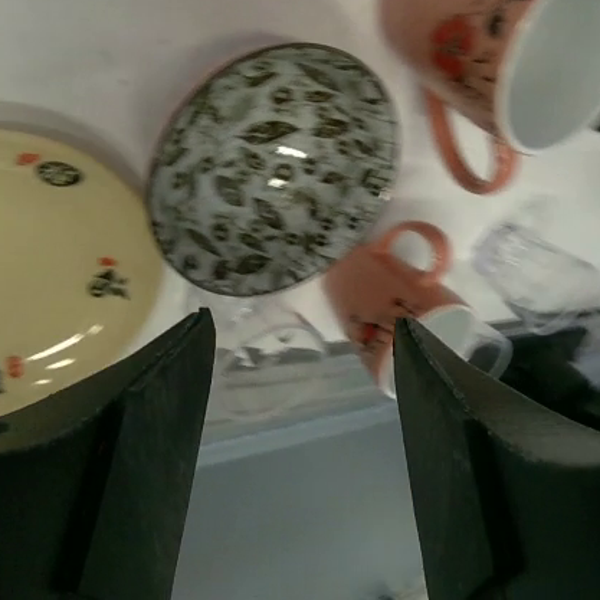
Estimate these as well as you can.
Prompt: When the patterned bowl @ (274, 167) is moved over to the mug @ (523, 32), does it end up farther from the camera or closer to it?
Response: Closer

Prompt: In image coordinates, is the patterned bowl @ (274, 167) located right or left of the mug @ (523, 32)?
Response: Left

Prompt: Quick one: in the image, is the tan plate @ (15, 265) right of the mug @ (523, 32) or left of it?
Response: Left

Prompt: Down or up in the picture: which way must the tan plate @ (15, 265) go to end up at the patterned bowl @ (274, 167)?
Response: Up

